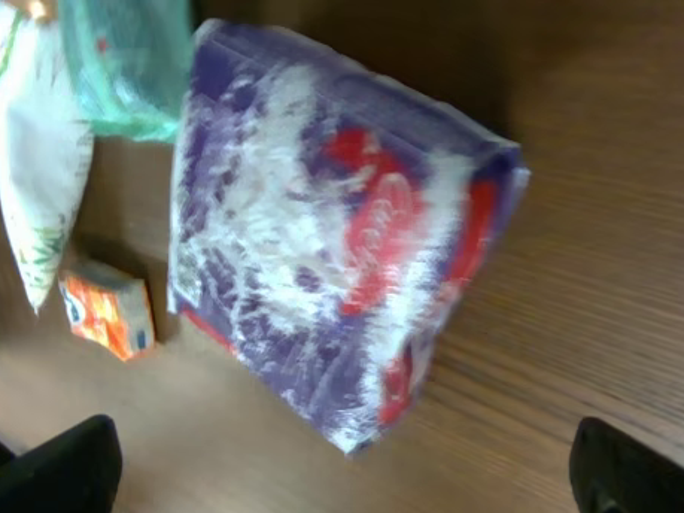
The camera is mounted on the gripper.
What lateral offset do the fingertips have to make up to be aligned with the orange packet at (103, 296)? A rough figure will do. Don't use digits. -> left one hundred forty-eight millimetres
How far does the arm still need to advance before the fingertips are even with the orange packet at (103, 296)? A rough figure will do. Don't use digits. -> one hundred ninety-one millimetres
